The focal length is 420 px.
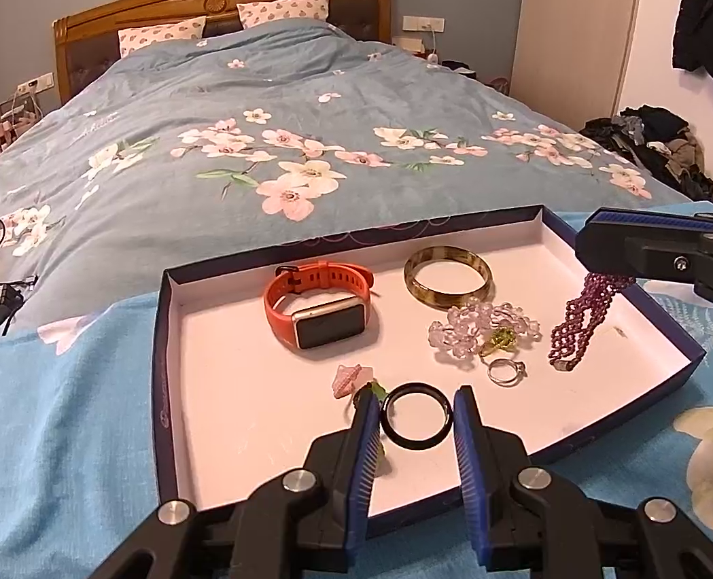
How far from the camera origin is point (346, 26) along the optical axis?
5.908 ft

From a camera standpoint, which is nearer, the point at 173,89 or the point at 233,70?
the point at 173,89

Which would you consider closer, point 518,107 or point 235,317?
point 235,317

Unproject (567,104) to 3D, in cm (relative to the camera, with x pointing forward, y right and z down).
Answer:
(189.6, 111.1, -101.8)

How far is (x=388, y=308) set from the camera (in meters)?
0.27

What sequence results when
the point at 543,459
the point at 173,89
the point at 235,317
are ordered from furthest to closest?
the point at 173,89
the point at 235,317
the point at 543,459

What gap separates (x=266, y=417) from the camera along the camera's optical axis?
0.21 m

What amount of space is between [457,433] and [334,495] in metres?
0.04

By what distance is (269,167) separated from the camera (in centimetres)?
54.6

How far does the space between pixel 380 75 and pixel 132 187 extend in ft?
3.28

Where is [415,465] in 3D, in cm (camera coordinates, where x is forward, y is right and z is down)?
(18.4, 2.6, 8.3)

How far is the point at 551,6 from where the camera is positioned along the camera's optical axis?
176.3 cm

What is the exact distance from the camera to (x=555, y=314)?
0.857 ft

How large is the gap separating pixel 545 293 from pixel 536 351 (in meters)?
0.06

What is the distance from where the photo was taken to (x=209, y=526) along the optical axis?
7.1 centimetres

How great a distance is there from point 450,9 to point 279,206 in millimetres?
2199

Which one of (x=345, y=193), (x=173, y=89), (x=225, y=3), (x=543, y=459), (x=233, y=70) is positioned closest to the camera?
(x=543, y=459)

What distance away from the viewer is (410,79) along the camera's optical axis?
1.20 m

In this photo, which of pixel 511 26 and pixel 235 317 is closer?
pixel 235 317

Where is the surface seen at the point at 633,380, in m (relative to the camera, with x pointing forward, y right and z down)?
(0.212, 0.169, 0.057)

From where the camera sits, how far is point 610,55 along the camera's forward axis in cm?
150.7

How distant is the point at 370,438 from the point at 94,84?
5.937 ft

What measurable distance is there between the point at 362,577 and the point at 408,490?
0.05 m
